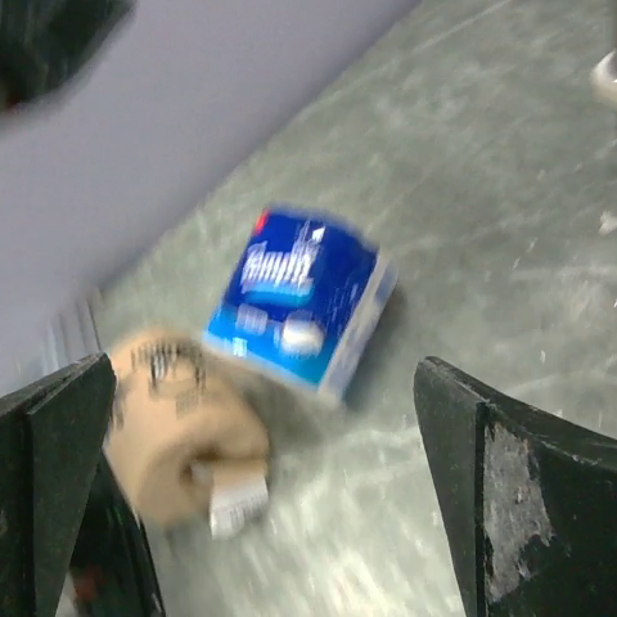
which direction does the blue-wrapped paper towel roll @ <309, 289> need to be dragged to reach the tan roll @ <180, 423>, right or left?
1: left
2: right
1
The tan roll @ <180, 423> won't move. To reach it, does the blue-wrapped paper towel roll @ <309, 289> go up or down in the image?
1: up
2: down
2
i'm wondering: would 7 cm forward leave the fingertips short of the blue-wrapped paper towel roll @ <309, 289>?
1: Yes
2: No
1
